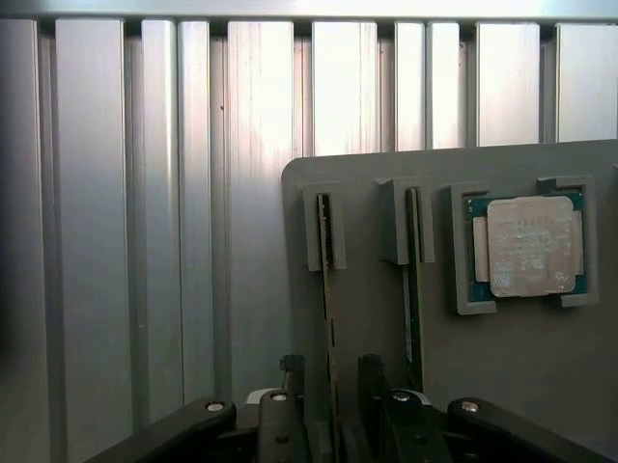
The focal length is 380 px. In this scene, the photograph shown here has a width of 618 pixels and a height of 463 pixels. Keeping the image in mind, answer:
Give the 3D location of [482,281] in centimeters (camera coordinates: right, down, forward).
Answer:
(7.6, 2.0, 16.5)

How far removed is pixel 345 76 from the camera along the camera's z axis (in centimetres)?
18.0

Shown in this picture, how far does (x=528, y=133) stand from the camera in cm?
18.3

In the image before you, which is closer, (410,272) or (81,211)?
(410,272)

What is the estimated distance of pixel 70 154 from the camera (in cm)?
17.7

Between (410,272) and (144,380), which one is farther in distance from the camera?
(144,380)

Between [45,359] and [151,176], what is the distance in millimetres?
101

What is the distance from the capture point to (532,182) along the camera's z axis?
0.18 m

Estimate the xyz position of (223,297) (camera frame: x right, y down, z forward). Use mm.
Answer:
(-40, 29, 181)

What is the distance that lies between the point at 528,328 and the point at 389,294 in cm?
6.9

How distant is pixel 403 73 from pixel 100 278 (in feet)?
0.57

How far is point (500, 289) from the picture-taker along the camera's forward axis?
164mm

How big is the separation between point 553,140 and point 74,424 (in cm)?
27.0

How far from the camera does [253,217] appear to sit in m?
0.18

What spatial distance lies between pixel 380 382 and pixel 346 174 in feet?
0.31

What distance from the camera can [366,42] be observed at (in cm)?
18.0

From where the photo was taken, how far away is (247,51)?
17.9 cm

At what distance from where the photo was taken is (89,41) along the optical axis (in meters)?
0.18

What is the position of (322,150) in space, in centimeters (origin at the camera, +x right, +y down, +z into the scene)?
(0.7, -4.0, 18.0)

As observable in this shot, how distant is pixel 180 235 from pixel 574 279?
0.18 m
